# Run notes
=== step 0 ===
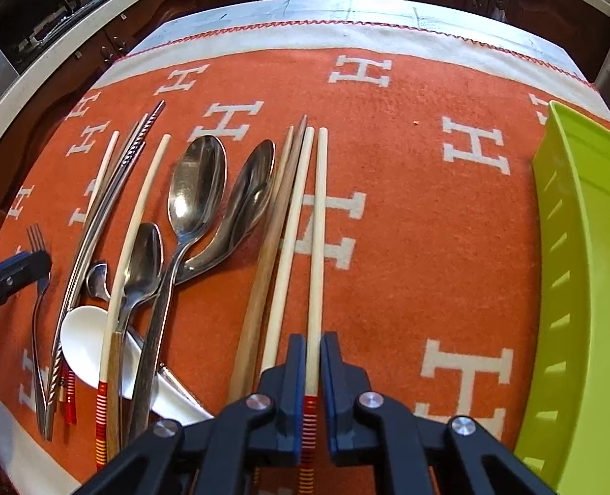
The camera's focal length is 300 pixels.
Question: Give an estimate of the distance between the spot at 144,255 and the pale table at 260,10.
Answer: My estimate is 381 mm.

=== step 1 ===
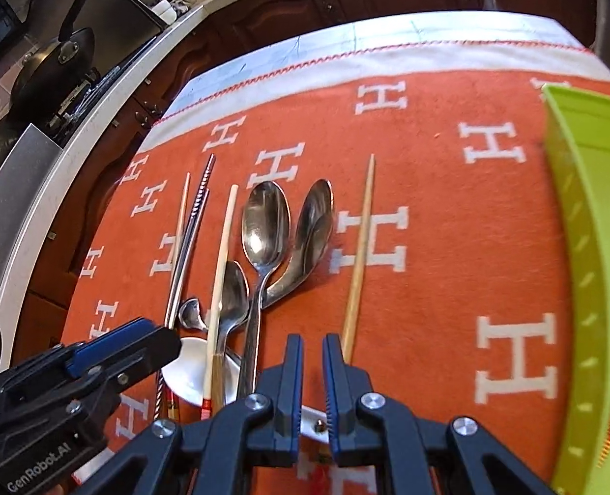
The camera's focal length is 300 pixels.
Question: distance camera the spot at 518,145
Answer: It's roughly 167 mm from the lens.

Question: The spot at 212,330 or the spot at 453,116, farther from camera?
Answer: The spot at 453,116, by depth.

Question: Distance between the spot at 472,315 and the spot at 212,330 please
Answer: 148 mm

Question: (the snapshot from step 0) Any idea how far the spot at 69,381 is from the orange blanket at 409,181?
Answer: It's about 234 mm.

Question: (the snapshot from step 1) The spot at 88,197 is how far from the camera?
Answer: I'd estimate 407 mm.

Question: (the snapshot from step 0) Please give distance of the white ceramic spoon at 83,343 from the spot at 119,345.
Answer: approx 29 mm

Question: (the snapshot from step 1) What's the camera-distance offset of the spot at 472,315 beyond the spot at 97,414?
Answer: I'd say 59 mm.

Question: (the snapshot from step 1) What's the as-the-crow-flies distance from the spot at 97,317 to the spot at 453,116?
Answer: approx 389 mm

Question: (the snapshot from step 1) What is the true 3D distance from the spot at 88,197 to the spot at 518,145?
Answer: It comes to 570 mm.

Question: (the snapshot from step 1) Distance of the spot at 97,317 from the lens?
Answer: Depth: 261 mm.

